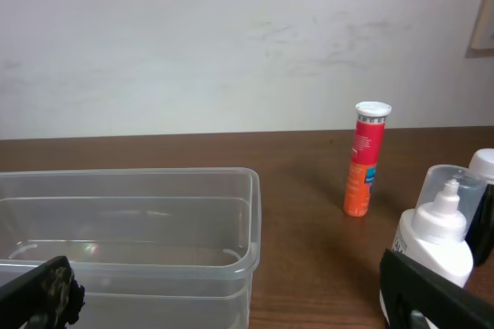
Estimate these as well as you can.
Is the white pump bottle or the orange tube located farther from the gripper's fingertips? The orange tube
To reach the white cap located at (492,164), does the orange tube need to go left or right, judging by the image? Right
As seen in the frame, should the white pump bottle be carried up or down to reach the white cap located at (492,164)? Up
